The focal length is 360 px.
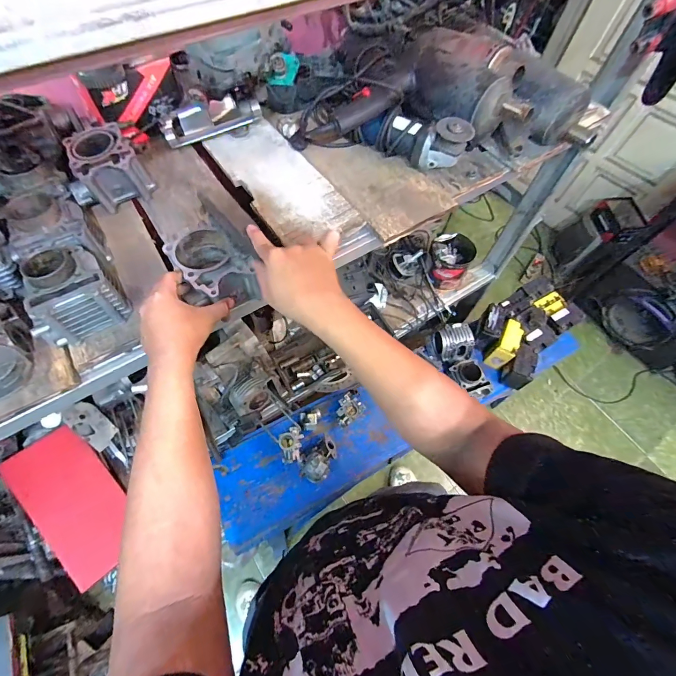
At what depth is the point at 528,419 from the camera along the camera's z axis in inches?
61.31

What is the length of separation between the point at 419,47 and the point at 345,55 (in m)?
0.156

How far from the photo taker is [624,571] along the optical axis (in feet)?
0.685

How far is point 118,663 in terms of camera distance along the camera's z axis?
273 mm

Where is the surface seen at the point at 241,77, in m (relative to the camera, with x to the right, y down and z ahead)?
(-0.182, -0.490, 0.668)

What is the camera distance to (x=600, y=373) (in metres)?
1.589

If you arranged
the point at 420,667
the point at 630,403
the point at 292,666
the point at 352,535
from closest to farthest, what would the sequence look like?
the point at 420,667 → the point at 292,666 → the point at 352,535 → the point at 630,403

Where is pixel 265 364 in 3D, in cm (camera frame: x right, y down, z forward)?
(-19.3, 6.9, 94.0)

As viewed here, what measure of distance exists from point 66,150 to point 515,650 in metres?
0.831

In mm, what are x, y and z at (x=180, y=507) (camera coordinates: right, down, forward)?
(-151, 162, 340)

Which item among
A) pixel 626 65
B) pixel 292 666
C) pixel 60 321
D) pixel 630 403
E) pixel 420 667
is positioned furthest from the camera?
pixel 630 403

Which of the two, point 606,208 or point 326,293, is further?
point 606,208

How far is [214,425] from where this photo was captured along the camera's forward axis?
1.054 meters

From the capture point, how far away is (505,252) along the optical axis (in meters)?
1.257

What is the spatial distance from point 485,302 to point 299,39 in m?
1.539

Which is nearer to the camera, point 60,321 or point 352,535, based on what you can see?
point 352,535

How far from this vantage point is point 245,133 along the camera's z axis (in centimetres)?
73.1

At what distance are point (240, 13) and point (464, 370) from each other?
100.5 cm

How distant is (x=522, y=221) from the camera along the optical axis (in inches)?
44.35

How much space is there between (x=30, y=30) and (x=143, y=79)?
1.881ft

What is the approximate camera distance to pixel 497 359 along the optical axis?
111.8 centimetres

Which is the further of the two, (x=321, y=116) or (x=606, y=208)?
(x=606, y=208)

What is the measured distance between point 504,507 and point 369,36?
85.2cm
